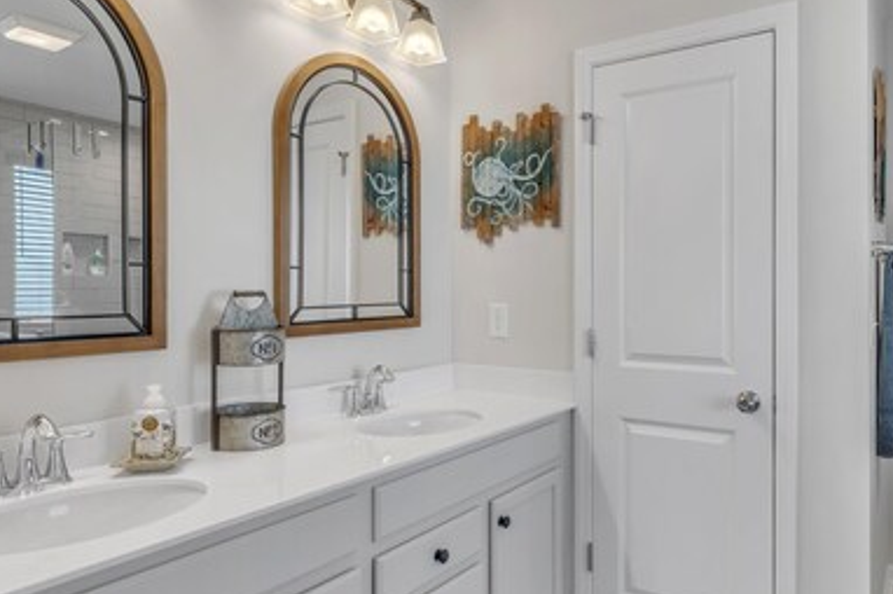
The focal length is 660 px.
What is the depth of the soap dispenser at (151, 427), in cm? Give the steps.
Opposite edges: (154, 384), (154, 460)
True size ≈ 17.4 cm
Size in the image = 460 − 384 = 76 px
Depth = focal length × true size ÷ size in the image = 660 × 17.4 ÷ 76 = 151.1 cm
